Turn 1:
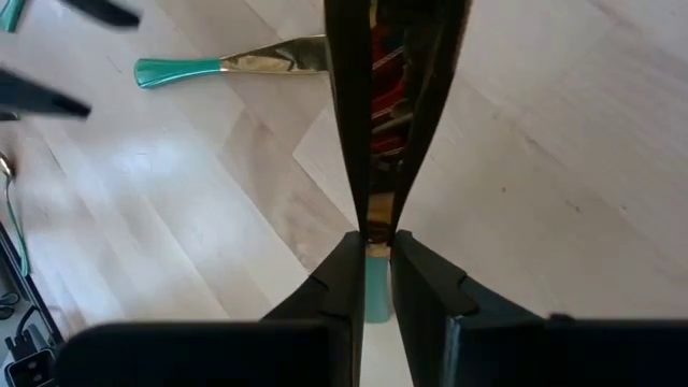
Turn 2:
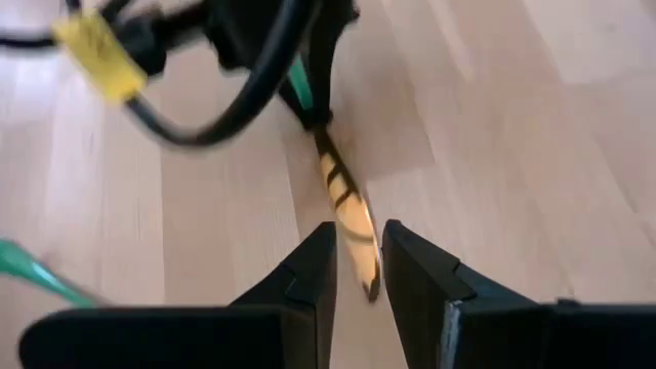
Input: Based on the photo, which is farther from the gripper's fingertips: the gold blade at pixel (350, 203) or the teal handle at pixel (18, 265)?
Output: the teal handle
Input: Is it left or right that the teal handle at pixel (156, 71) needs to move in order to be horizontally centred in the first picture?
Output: right
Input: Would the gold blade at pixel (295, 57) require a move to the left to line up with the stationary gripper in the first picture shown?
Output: no
